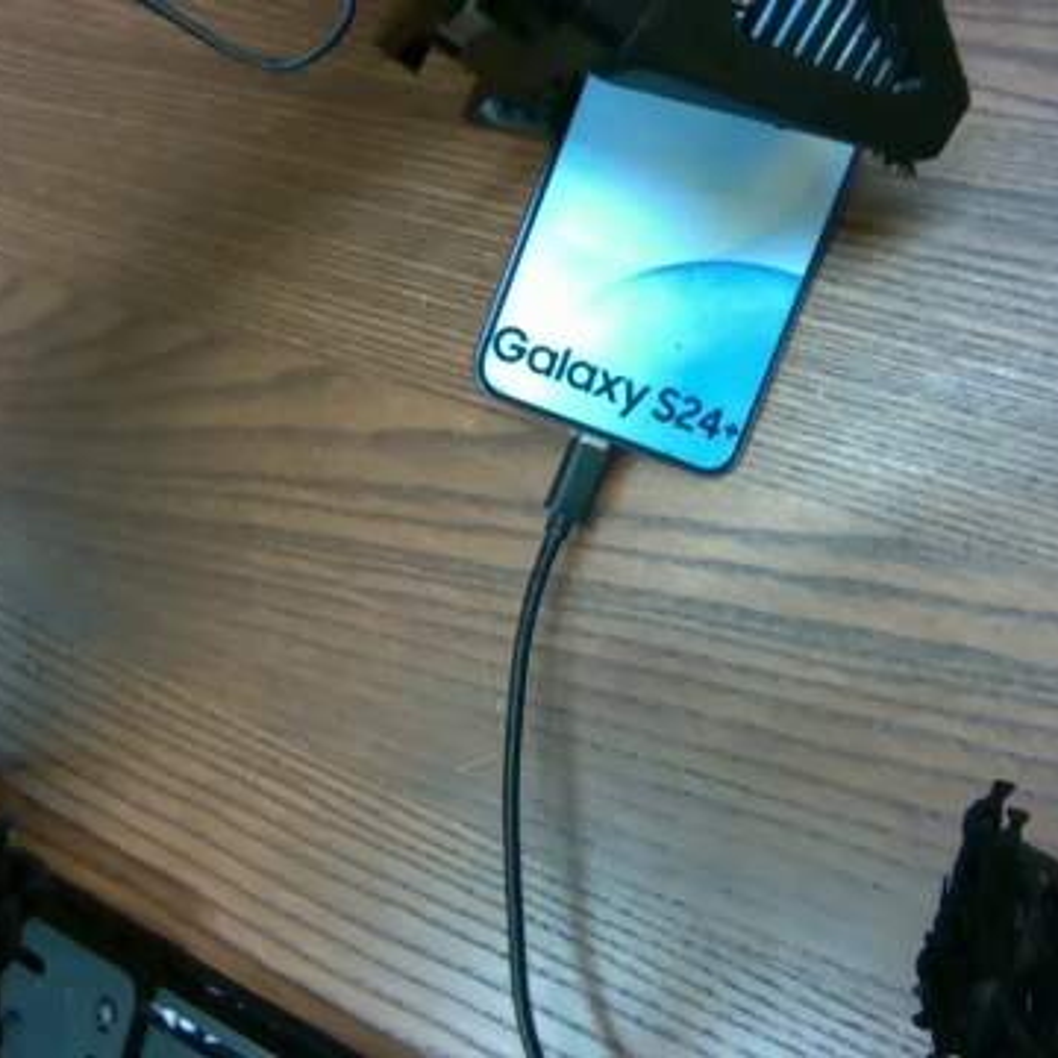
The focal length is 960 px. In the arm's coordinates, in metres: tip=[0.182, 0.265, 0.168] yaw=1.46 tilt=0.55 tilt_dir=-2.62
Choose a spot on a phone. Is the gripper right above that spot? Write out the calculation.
Phone: at (689, 195)
Going straight down, the gripper lands at: (710, 656)
Offset right in the image ≈ -0.005 m
Offset up in the image ≈ 0.124 m
Image right, in the arm's axes = (cos(yaw), sin(yaw)) = (cos(1.46), sin(1.46)) = (0.111, 0.994)
Image up, in the arm's axes = (-sin(yaw), cos(yaw)) = (-0.994, 0.111)
Move = offset right · image right + offset up · image up = -0.005 · (0.111, 0.994) + 0.124 · (-0.994, 0.111) = (-0.124, 0.009) m
Goal = tip + move = (0.182, 0.265) + (-0.124, 0.009) = (0.058, 0.274) m
Distance to move = √((-0.124)² + 0.009²) = 0.124 m
Lined up (within 0.02 m)? 0.124 ≥ 0.02, so no
